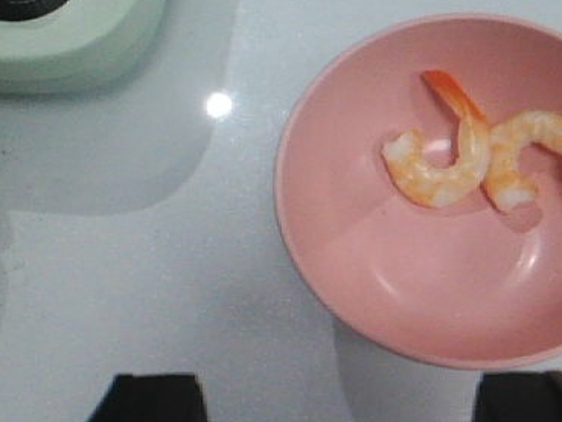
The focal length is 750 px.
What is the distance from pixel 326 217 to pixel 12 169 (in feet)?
0.501

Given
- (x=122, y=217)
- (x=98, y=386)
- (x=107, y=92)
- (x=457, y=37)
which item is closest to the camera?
(x=457, y=37)

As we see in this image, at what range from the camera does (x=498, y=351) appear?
25.4cm

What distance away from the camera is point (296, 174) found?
269mm

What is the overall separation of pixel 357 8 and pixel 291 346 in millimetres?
166

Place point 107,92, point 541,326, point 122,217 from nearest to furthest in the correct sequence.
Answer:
point 541,326 → point 122,217 → point 107,92

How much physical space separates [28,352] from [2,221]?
0.062m

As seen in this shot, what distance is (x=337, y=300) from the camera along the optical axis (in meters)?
0.253

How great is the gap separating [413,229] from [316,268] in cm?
5.9

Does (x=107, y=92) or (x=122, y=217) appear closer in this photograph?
(x=122, y=217)

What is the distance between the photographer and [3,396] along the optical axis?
1.017 feet

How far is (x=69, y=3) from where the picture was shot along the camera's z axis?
0.996 feet

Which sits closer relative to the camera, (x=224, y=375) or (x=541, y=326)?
(x=541, y=326)

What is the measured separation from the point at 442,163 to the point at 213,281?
10.7 centimetres

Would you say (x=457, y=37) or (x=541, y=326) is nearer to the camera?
(x=541, y=326)

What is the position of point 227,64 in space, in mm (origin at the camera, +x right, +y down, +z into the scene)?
(-25, -69, 356)

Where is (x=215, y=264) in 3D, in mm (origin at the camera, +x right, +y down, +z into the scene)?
(-28, 23, 320)

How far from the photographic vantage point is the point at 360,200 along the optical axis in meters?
0.301

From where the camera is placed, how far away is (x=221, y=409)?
296 millimetres

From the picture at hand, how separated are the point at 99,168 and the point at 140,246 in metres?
0.044

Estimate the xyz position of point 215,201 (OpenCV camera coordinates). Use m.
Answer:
(-0.029, -0.004, 0.331)

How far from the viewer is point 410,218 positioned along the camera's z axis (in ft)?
0.990

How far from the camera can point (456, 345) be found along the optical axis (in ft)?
0.867
